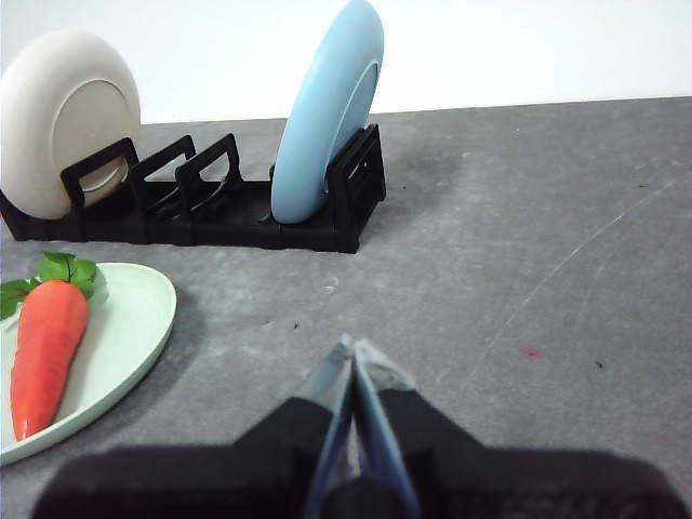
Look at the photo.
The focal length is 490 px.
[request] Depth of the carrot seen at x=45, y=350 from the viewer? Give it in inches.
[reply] 12.5 in
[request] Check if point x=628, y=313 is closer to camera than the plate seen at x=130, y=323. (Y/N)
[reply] Y
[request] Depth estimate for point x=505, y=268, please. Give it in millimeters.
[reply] 373 mm
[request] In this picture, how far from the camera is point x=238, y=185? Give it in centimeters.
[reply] 54.4 cm
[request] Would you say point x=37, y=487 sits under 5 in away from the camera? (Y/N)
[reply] N
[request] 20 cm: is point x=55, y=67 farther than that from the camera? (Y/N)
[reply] Y
